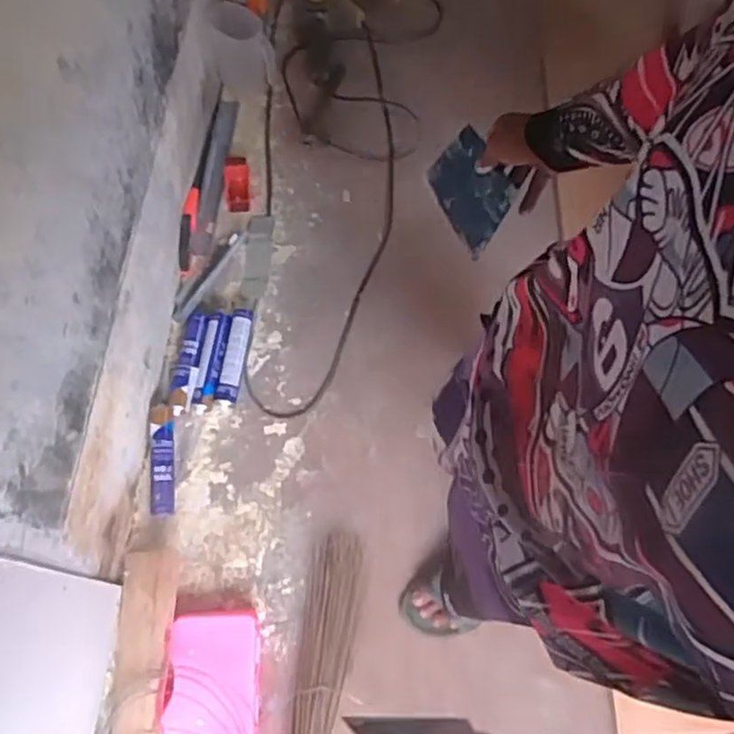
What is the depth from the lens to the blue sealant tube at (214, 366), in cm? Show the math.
Edges: (221, 312), (200, 407)
Physical size across the view ~ 20.5 cm
Size in the image = sqrt((221 - 200)**2 + (407 - 312)**2) = 97 px
Focal length ~ 690 px
Depth = focal length * physical size / size in the image = 690 * 20.5 / 97 = 145.8 cm
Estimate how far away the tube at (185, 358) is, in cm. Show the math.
Edges: (196, 312), (176, 416)
Physical size across the view ~ 22.1 cm
Size in the image = sqrt((196 - 176)**2 + (416 - 312)**2) = 106 px
Depth = focal length * physical size / size in the image = 690 * 22.1 / 106 = 143.9 cm
